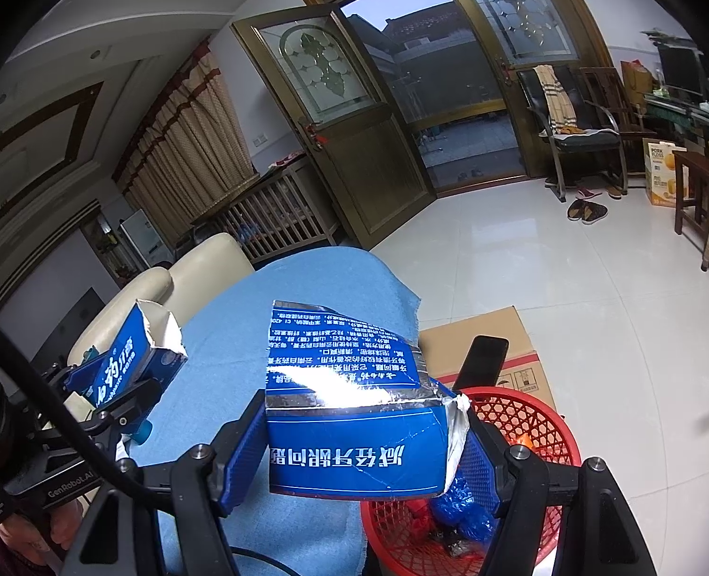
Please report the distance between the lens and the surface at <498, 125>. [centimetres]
The camera is 215.4 centimetres from the surface at <498, 125>.
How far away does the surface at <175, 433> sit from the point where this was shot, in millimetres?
Somewhere near 427 millimetres.
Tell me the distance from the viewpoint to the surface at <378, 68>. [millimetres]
Around 2112 millimetres.
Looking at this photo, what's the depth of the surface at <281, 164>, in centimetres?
The surface at <281, 164> sits about 228.9 centimetres away.
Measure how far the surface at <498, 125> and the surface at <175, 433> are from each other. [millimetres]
My estimate is 3023 millimetres.
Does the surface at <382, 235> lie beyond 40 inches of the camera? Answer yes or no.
Yes.
